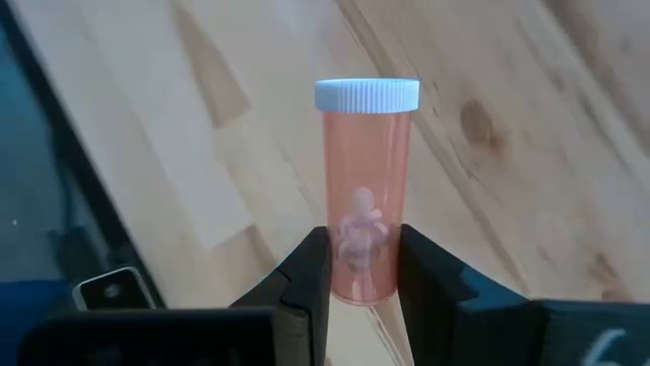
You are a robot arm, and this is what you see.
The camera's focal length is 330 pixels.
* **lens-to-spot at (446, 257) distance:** 8.1 cm
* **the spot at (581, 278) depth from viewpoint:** 18.8 cm
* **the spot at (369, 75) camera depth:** 20.7 cm
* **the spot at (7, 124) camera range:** 26.3 cm
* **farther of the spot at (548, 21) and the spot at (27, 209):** the spot at (27, 209)
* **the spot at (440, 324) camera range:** 6.5 cm
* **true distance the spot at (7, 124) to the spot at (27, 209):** 7.2 cm
